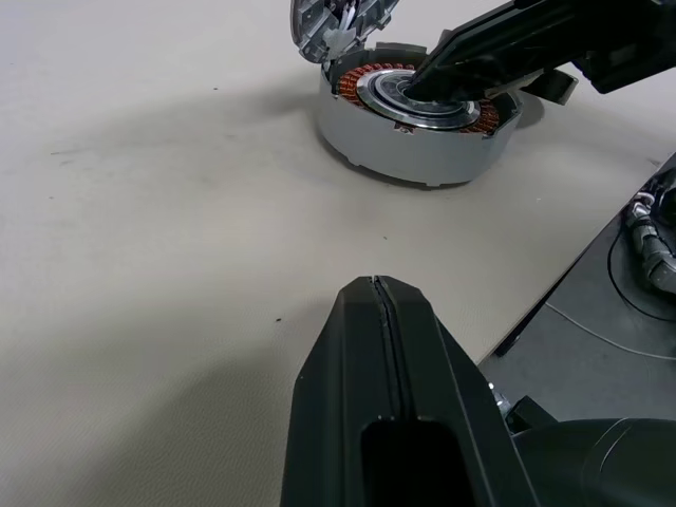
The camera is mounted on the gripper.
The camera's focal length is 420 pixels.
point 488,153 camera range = 17.8 centimeters
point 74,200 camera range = 15.1 centimeters
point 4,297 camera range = 12.1 centimeters
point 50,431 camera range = 9.7 centimeters
